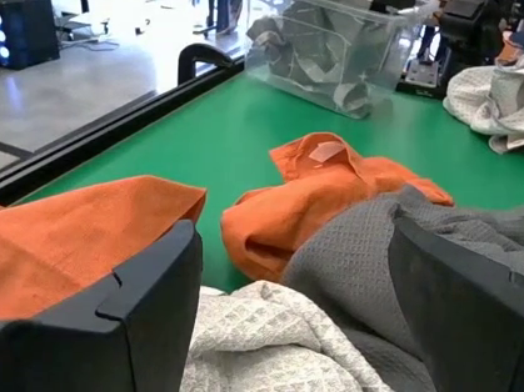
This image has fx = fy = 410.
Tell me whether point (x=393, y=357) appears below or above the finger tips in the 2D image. below
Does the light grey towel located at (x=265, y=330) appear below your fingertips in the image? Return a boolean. true
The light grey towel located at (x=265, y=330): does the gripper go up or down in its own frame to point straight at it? down
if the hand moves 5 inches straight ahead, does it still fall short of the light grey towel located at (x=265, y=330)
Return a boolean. false
